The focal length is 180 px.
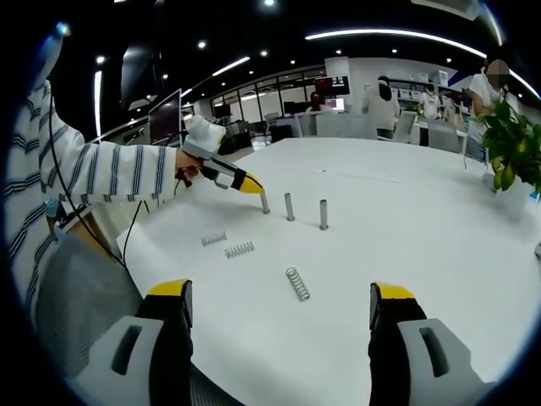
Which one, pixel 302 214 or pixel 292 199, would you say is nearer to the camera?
pixel 302 214

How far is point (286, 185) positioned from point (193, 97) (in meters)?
6.468

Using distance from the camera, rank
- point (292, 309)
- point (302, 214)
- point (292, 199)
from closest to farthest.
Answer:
point (292, 309)
point (302, 214)
point (292, 199)

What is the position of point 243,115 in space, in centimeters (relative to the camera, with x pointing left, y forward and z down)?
(118.6, 561.6, -317.6)

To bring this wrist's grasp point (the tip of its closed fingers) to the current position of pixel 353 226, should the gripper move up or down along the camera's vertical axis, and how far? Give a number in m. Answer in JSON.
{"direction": "up", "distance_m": 0.024}

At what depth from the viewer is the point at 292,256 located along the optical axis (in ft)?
0.915

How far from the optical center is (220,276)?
263mm

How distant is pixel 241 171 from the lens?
368mm

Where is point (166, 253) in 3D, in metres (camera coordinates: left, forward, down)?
(0.244, 0.327, 0.103)

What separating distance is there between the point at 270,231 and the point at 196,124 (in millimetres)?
243

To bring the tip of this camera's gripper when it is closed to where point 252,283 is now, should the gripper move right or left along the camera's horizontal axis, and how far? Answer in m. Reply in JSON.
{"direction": "left", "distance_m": 0.041}

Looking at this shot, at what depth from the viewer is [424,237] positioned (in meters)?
0.245

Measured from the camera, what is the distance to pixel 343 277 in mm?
226

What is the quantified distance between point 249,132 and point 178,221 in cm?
531.2

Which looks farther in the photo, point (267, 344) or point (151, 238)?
point (151, 238)

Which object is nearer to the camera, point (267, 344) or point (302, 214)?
point (267, 344)

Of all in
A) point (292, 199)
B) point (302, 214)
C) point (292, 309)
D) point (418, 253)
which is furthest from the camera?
point (292, 199)

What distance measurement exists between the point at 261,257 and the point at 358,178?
380 millimetres

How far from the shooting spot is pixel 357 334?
150mm

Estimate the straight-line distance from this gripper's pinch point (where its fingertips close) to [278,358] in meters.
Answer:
0.105

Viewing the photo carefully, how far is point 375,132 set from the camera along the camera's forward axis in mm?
1094

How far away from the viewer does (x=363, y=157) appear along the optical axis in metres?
0.656

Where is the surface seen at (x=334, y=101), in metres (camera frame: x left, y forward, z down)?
(-1.071, 2.853, -1.994)

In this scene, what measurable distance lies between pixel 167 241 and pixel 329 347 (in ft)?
1.285

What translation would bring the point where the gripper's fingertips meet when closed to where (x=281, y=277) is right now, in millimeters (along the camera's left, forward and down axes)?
(-2, 122, 41)

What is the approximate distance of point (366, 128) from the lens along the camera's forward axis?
110.2 cm

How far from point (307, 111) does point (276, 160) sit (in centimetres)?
171.0
